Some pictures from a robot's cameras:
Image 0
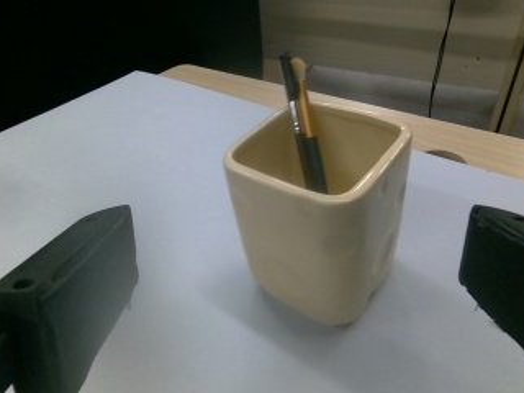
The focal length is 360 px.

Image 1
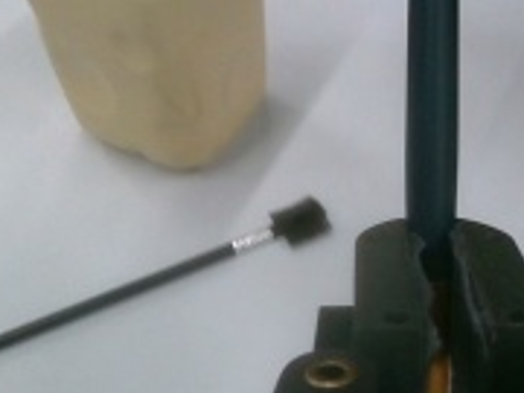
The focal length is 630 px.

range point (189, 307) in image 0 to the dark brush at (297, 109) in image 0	15.4 cm
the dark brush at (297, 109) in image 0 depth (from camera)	21.9 cm
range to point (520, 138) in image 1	34.6 cm
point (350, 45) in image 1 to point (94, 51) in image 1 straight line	17.3 cm
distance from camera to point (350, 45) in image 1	39.7 cm
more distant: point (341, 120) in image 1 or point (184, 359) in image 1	point (341, 120) in image 1
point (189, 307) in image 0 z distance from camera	25.1 cm
